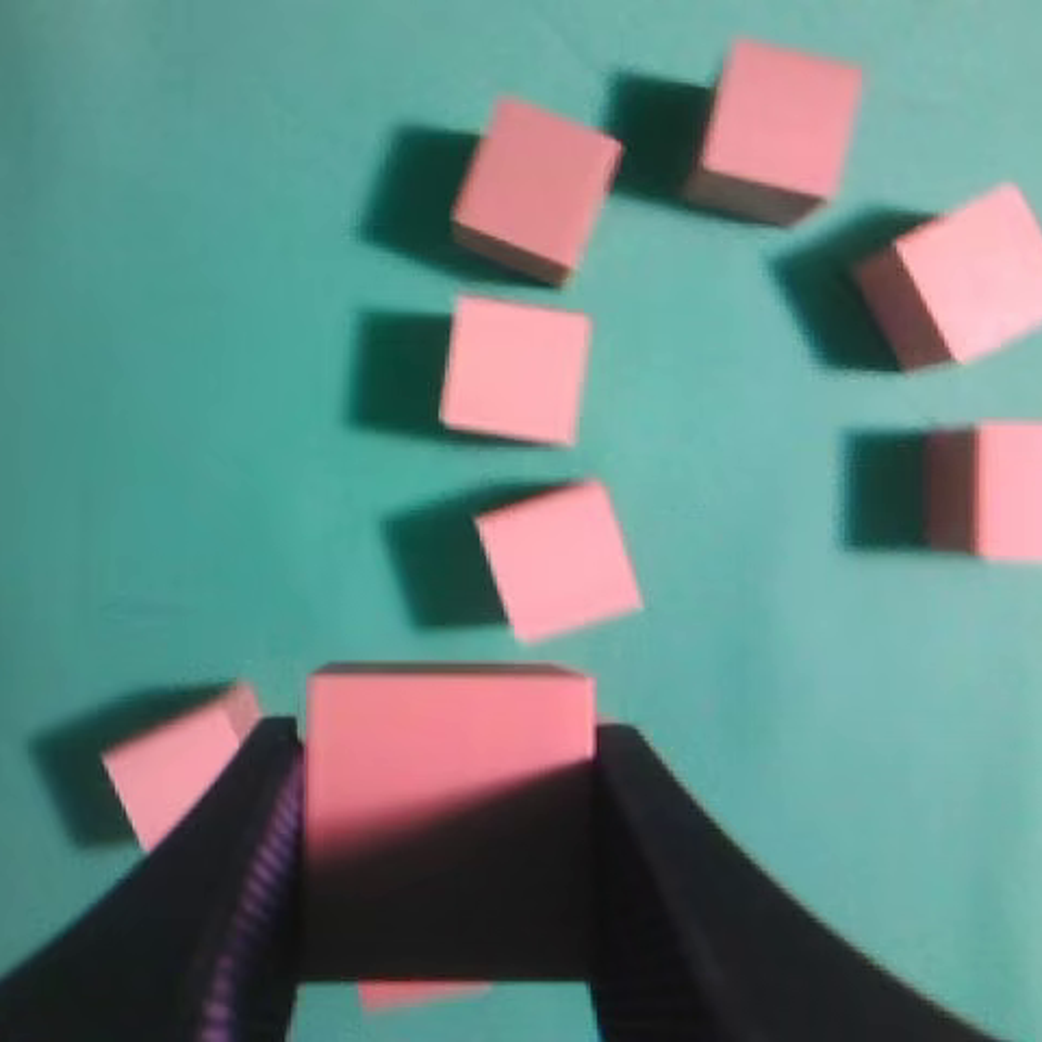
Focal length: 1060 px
Do you know how wide the group at pixel (515,370) is? (Unit: m) Number only.
Answer:
0.031
From the camera, how far is the group at pixel (515,370)? (Unit: m) Number only.
Answer:
0.245
From the camera, how far is the cube at pixel (446,821)? (Unit: m) Number only.
Answer:
0.109
